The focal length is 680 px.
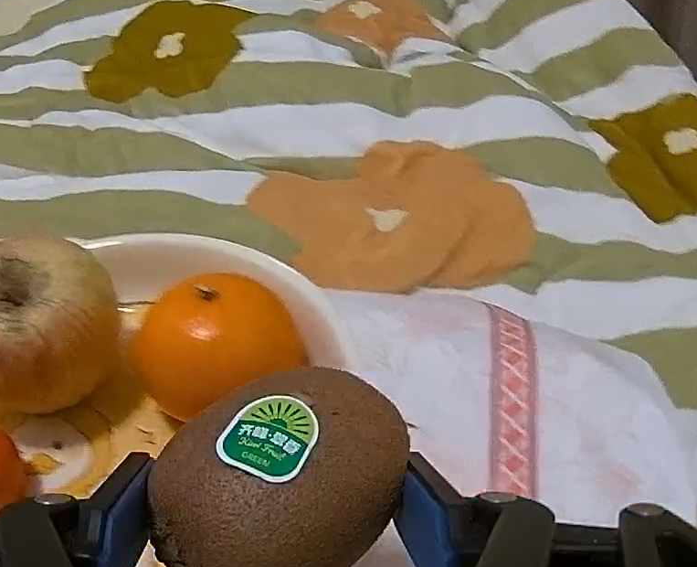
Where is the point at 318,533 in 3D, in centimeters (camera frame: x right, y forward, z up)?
(-0.5, 11.4, -4.4)

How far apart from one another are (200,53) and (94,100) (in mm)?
161

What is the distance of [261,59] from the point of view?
0.814 metres

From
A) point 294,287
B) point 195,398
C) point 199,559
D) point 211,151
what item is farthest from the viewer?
point 211,151

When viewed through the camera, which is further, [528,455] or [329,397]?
[528,455]

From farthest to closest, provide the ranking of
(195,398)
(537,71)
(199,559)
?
1. (537,71)
2. (195,398)
3. (199,559)

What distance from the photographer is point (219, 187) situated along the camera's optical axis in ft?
2.282

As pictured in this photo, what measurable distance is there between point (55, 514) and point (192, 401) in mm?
140

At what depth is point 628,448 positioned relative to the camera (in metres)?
0.238

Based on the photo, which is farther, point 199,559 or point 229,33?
point 229,33

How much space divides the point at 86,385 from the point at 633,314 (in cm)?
44.6

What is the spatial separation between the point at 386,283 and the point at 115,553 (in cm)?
50.5

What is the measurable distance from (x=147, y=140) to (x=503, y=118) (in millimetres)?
413

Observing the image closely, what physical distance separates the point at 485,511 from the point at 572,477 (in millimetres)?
152

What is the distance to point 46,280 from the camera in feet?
0.769

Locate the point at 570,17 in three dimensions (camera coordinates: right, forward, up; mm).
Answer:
(328, 899, 382)

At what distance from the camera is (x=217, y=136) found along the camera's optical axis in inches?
30.42

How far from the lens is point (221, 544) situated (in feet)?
0.365

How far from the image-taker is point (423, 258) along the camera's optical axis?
61.0 cm

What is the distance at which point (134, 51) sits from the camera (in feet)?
3.034

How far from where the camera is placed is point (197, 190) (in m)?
0.691

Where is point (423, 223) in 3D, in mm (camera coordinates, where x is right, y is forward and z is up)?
(71, 640, 56)

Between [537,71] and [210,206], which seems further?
[537,71]
